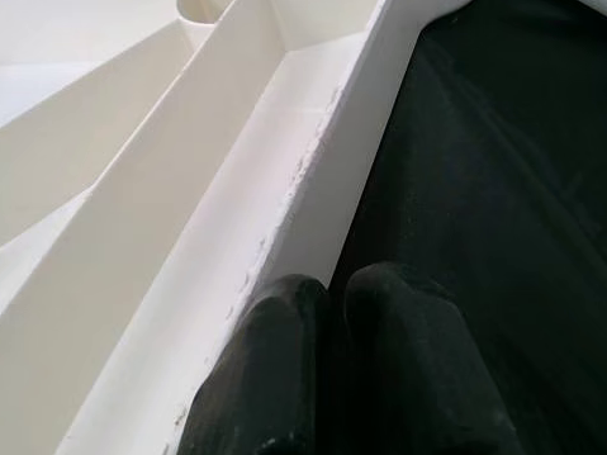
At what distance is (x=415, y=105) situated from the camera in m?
0.16

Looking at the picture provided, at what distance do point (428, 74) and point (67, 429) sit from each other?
146mm

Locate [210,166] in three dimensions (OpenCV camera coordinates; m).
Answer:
(-0.029, -0.019, 0.160)

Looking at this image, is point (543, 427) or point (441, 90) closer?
point (543, 427)

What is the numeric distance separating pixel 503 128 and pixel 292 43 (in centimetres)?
9.4

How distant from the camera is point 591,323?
10.1 centimetres

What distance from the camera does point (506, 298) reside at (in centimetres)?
10.9

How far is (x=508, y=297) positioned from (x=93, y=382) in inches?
3.78

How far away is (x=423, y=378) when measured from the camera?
0.06 metres

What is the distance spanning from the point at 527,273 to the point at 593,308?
0.01 m

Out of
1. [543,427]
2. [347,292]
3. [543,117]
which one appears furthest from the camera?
[543,117]

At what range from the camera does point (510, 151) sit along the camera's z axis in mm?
137

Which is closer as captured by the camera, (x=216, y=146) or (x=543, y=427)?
(x=543, y=427)

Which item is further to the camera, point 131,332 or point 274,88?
point 274,88

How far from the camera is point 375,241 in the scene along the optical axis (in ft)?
0.43

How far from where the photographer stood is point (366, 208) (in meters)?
0.13

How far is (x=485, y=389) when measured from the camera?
0.06m

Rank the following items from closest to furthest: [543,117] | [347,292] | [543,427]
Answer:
[543,427] → [347,292] → [543,117]

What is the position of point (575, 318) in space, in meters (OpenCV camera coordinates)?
(0.054, 0.018, 0.102)

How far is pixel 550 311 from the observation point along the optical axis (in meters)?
0.10

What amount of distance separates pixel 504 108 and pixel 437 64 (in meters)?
0.03

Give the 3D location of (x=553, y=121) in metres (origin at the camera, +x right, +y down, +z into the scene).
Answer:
(0.068, -0.029, 0.141)
